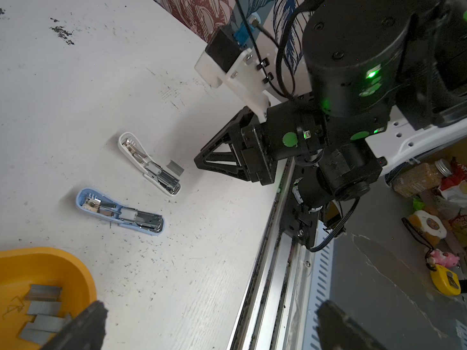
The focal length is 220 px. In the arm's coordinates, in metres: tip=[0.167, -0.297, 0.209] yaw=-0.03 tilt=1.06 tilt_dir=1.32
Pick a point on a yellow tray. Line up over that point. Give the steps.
Yellow tray: pixel (4, 263)
Where the gripper would land: (144, 324)
Gap right in the image ≈ -0.131 m
Gap up in the image ≈ 0.040 m
Image right, in the arm's axes = (cos(yaw), sin(yaw)) = (cos(-0.03), sin(-0.03)) = (1.000, -0.030)
Image up, in the arm's axes = (-sin(yaw), cos(yaw)) = (0.030, 1.000)
Move = gap right × image right + gap up × image up = -0.131 × (1.000, -0.030) + 0.040 × (0.030, 1.000) = (-0.130, 0.044) m
Target = tip + move = (0.167, -0.297) + (-0.130, 0.044) = (0.037, -0.253) m
Distance to move = √((-0.130)² + 0.044²) = 0.137 m
Lined up before the move (within 0.02 m)? 0.137 ≥ 0.02, so no
